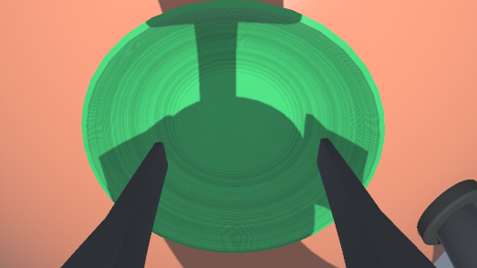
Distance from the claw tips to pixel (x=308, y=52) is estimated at 59 mm.
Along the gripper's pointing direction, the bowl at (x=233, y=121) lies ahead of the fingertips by 39 mm.
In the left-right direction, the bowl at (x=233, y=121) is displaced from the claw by 5 mm left.
